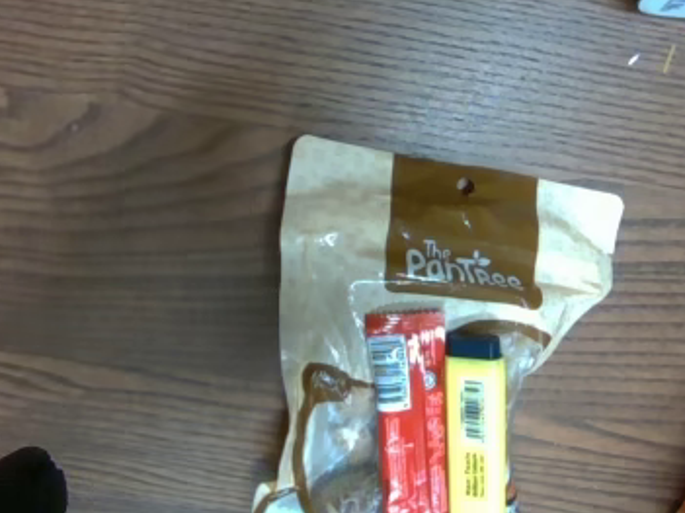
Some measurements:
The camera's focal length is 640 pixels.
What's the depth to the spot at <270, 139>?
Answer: 287 millimetres
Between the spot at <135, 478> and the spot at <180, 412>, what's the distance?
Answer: 43 millimetres
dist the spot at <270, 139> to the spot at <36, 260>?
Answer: 122 millimetres
